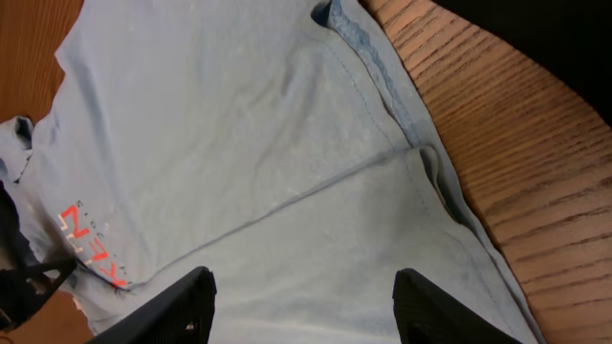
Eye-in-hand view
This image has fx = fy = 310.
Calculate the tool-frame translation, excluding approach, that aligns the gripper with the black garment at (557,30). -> To center the black garment at (557,30) on the tool axis, the gripper moves 9.5 cm right and 7.1 cm up.
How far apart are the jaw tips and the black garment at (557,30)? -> From the fingertips, the distance to the black garment at (557,30) comes to 13.1 cm.
